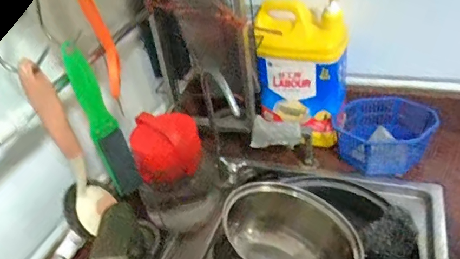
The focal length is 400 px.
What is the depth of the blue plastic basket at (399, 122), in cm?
69.0
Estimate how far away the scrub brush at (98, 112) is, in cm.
49.5
